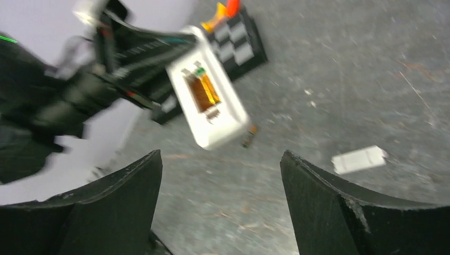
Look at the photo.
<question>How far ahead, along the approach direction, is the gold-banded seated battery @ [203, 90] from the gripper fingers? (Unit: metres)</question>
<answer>0.075 meters.</answer>
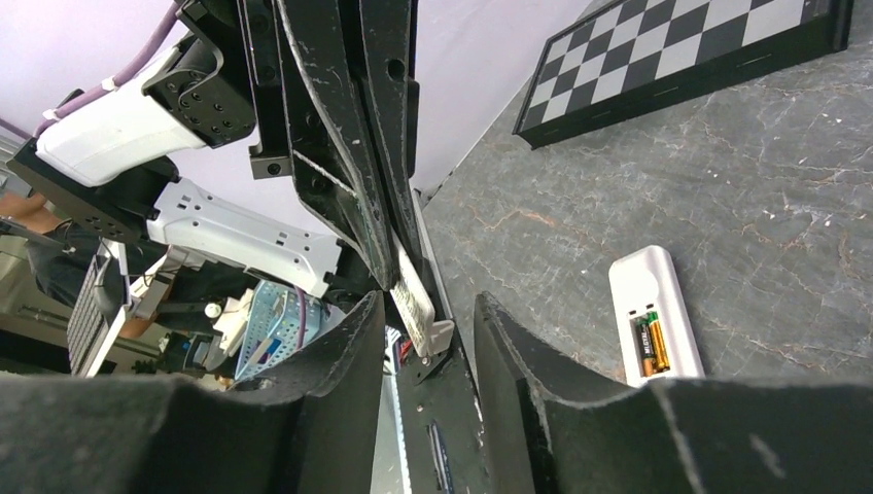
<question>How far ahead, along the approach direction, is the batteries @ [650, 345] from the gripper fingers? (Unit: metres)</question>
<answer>0.062 meters.</answer>
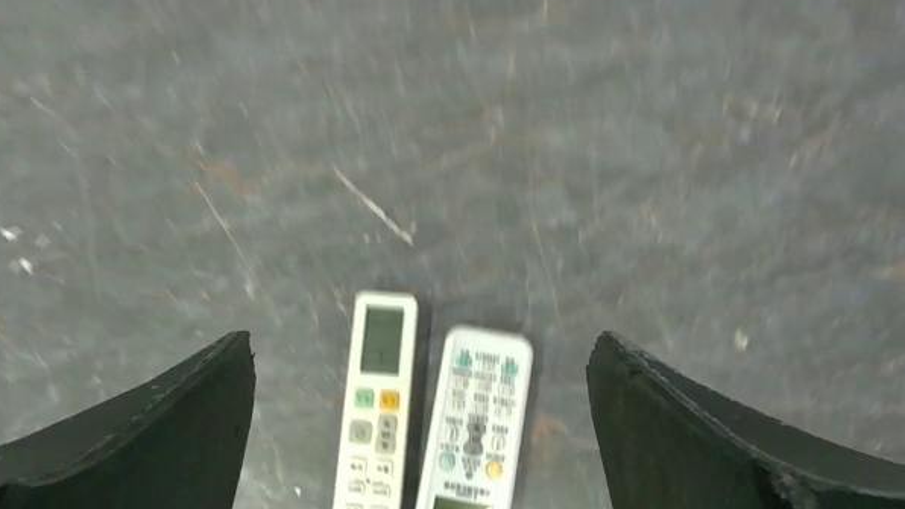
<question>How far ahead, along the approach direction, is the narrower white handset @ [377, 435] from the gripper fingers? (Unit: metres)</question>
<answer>0.072 meters.</answer>
